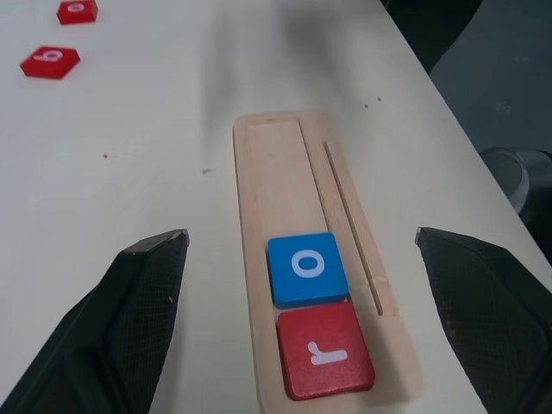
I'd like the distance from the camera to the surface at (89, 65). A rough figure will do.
0.26 m
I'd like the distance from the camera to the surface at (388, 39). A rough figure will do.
0.29 m
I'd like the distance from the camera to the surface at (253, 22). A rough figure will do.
0.30 m
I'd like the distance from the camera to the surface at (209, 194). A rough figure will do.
0.18 m
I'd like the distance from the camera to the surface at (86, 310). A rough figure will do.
0.06 m
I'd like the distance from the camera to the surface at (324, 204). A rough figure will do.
0.17 m
